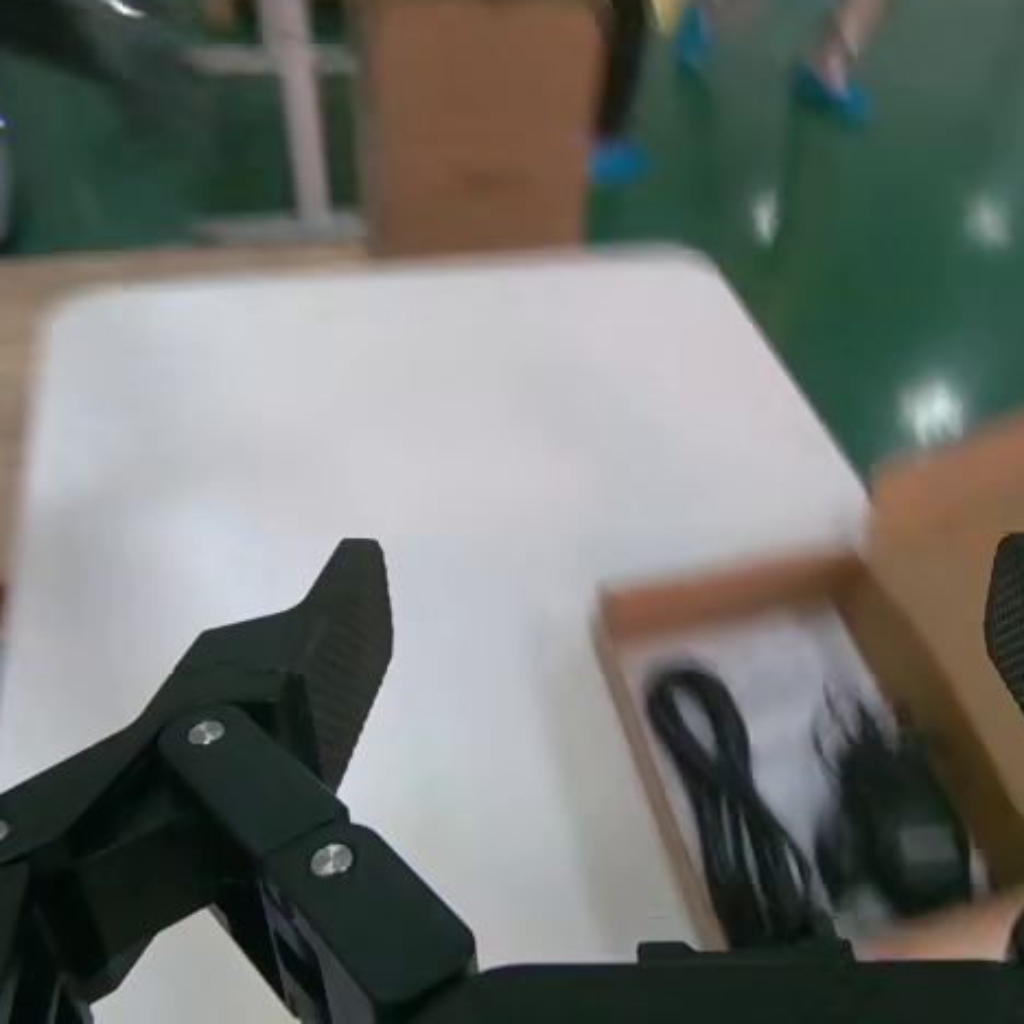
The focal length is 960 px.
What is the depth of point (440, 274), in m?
0.811
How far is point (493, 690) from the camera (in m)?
0.560
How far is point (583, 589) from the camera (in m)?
0.615
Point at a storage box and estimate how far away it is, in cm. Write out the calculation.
Position in the image: (478, 40)
Opposite edges: (362, 114), (591, 114)
Size in pixels = 591 - 362 = 229 px
Physical size ~ 27.1 cm
Depth = focal length * physical size / size in pixels = 960 * 27.1 / 229 = 113.6 cm
